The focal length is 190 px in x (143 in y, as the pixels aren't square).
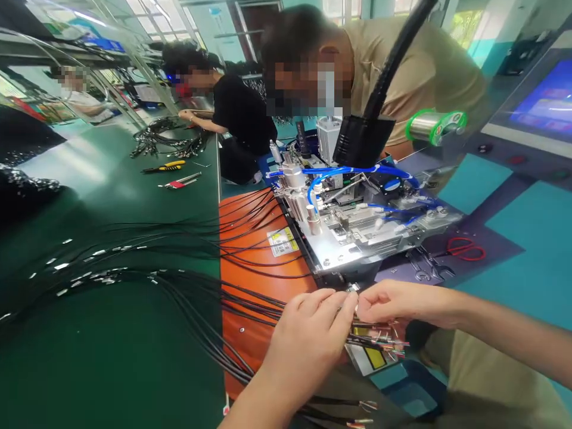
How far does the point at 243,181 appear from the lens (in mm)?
1992

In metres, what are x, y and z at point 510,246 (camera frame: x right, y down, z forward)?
(0.550, 0.103, 0.377)

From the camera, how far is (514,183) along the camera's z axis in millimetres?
281

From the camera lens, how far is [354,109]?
1.865 feet

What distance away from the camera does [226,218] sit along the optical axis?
0.498 meters

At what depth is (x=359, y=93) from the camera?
0.531 m

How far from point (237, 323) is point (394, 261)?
0.358 metres

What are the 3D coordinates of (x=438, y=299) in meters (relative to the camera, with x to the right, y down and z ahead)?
(0.160, 0.118, 0.172)

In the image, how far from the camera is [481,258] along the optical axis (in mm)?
382

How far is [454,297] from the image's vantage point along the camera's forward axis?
16.8cm

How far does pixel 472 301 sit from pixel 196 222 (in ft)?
1.781

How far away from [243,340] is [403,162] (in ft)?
1.609

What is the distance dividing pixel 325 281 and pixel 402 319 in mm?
125

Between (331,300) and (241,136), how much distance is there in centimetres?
150.5

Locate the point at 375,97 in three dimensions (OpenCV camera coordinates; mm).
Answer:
(67, -115, 132)

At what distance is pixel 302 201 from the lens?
0.271 m

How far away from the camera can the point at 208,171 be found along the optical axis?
2.557 feet
